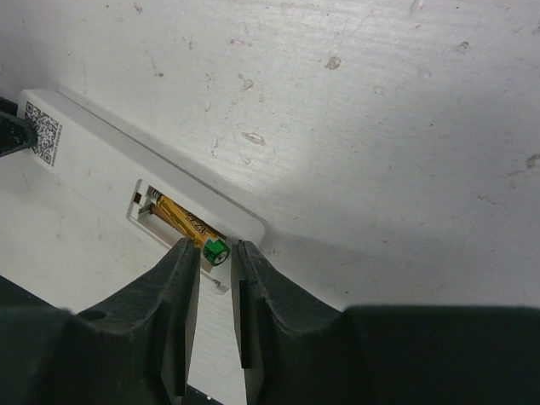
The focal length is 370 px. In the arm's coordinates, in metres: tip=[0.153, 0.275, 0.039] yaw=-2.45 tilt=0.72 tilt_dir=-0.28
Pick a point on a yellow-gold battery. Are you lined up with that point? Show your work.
Yellow-gold battery: at (183, 221)
Where the gripper would land if it went straight down: (228, 234)
Offset right in the image ~ -0.023 m
Offset up in the image ~ 0.002 m
Image right, in the arm's axes = (cos(yaw), sin(yaw)) = (cos(-2.45), sin(-2.45)) = (-0.770, -0.638)
Image up, in the arm's axes = (-sin(yaw), cos(yaw)) = (0.638, -0.770)
Move = offset right * image right + offset up * image up = -0.023 * (-0.770, -0.638) + 0.002 * (0.638, -0.770) = (0.019, 0.013) m
Goal = tip + move = (0.153, 0.275) + (0.019, 0.013) = (0.172, 0.288) m
Length of the move = sqrt(0.019**2 + 0.013**2) = 0.023 m
Lined up (within 0.02 m)? 0.023 >= 0.02, so no
